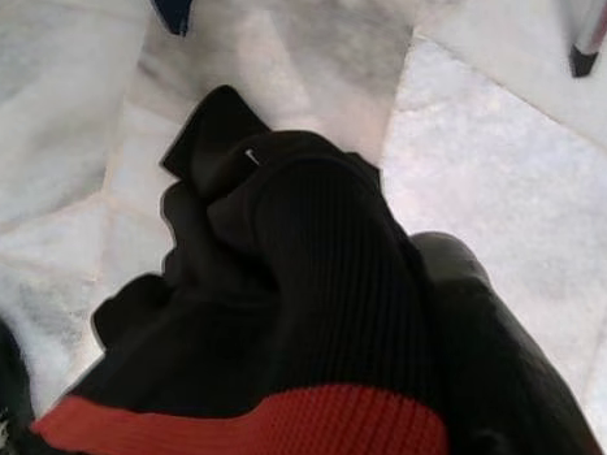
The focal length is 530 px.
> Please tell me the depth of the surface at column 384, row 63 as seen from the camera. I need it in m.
About 0.635m.
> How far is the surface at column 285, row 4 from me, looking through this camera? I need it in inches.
About 24.9in.
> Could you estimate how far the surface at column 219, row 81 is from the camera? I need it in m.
About 0.628m.
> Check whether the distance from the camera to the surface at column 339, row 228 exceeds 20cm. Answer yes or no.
No.
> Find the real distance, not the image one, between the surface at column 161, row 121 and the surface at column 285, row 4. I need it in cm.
About 20.2cm.
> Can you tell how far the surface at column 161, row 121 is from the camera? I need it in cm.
About 62.6cm.
